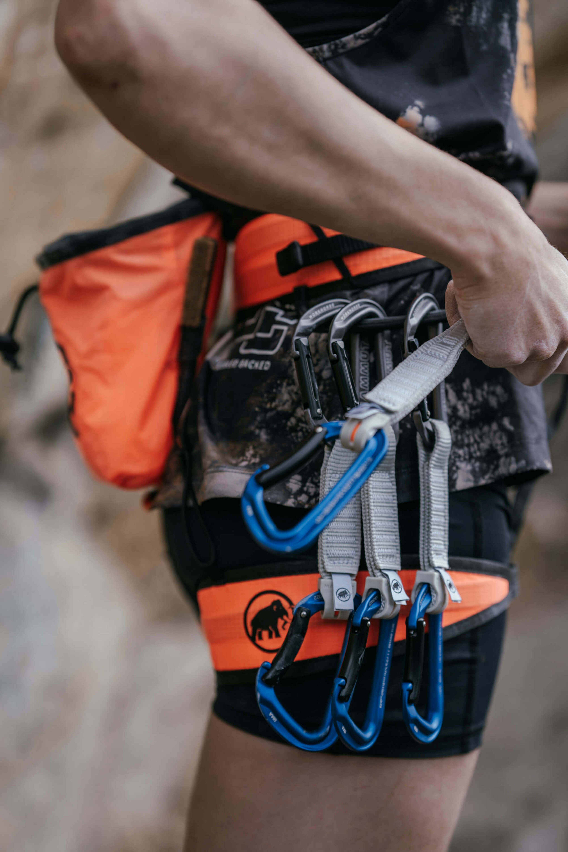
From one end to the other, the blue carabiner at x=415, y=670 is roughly 9.4 centimetres.
